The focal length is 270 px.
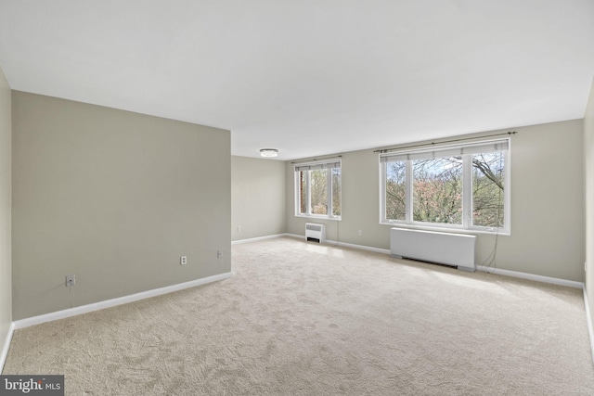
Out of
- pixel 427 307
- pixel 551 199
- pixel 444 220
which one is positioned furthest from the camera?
pixel 444 220

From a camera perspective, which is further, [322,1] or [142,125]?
[142,125]

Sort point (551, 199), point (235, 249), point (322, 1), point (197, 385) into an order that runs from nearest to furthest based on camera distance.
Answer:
point (322, 1), point (197, 385), point (551, 199), point (235, 249)

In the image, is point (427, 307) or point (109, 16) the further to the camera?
point (427, 307)

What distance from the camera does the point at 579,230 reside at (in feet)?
12.0

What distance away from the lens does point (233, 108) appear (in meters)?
3.20

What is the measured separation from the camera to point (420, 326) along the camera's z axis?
266 centimetres

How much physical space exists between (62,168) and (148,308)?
1783 millimetres

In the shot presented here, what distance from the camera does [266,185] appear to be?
766 cm

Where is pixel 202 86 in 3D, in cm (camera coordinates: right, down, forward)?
(-90, -106, 255)

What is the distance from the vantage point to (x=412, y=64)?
2105mm

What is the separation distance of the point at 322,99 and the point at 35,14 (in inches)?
87.4

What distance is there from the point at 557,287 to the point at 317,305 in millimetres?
3416

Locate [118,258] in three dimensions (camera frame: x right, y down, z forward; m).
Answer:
(-2.13, 0.72, 3.20)

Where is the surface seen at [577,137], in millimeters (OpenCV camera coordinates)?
(3842, -825, 3672)

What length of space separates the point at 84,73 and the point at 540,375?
169 inches

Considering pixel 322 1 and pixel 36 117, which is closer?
pixel 322 1

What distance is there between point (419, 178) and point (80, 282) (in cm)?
563

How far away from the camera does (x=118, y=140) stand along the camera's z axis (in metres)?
3.20

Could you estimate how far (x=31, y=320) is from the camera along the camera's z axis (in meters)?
2.66

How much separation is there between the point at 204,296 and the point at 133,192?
62.1 inches

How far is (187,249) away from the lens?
3.78m

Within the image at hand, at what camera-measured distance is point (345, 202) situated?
6.62 m
